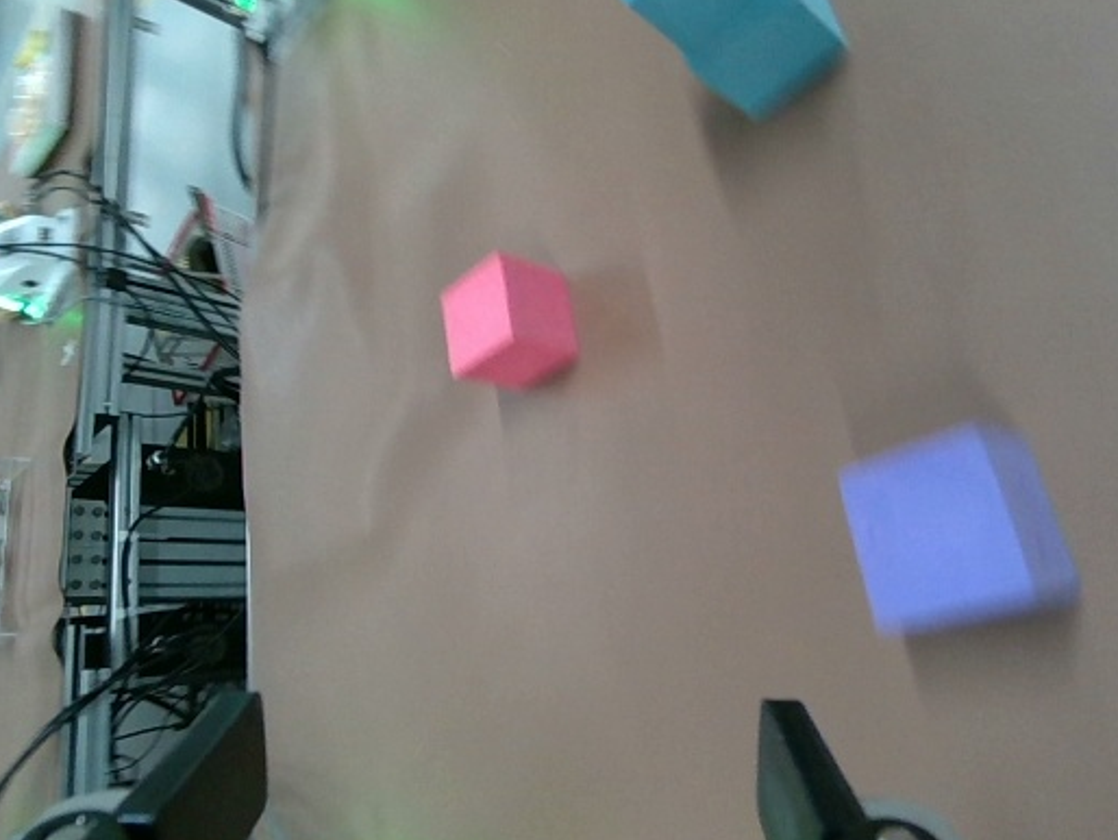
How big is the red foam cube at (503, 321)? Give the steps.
True span ≈ 7.9 cm
Opposite edges: (447, 328), (570, 313)
Apparent span = √((570 − 447)² + (328 − 313)²) = 124 px
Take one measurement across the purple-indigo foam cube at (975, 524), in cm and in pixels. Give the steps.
True span ≈ 7.9 cm
Opposite edges: (857, 554), (1051, 506)
Apparent span = √((1051 − 857)² + (554 − 506)²) = 200 px
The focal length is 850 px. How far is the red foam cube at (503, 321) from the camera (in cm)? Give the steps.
Depth = focal length × true span ÷ apparent span = 850 × 7.9 ÷ 124 = 54.2 cm
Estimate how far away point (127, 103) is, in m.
1.498
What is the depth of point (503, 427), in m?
0.578
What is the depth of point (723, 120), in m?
0.487
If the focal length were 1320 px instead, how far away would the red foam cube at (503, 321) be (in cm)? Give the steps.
Depth = focal length × true span ÷ apparent span = 1320 × 7.9 ÷ 124 = 84.1 cm
